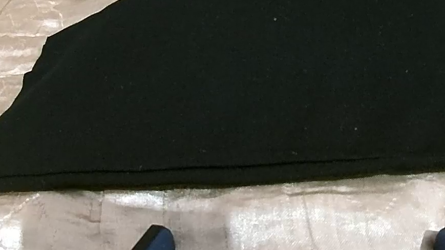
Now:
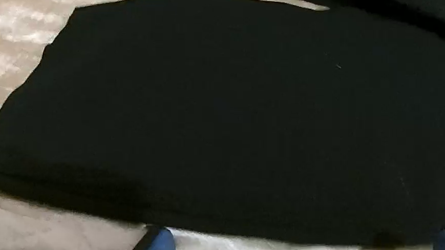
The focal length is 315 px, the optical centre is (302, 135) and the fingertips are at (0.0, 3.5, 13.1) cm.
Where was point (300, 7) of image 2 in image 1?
out of view
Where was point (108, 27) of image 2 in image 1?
[74, 43]
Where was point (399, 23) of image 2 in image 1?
out of view
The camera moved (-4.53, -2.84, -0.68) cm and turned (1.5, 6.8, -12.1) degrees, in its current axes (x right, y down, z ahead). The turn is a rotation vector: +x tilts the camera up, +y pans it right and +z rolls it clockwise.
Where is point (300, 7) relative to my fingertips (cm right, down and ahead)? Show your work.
In image 1: out of view, so can't triangulate
Estimated depth ≈ 23.1 cm
Right of the camera ≈ -0.2 cm
Down from the camera ≈ -9.9 cm
Offset = (right, down, depth) - fingertips = (-0.2, -9.9, 23.1) - (0.0, 3.5, 13.1) = (-0.2, -13.4, 10.0) cm
Would closing now pinch that exact spot? no
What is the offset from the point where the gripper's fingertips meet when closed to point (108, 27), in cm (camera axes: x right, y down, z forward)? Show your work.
In image 1: (74, 43)
Lens distortion: too large to triangulate
Estimated depth ≈ 16.7 cm
Right of the camera ≈ -12.6 cm
Down from the camera ≈ -7.0 cm
Offset = (right, down, depth) - fingertips = (-12.6, -7.0, 16.7) - (0.0, 3.5, 13.1) = (-12.6, -10.5, 3.6) cm
Would closing now pinch that exact spot? no
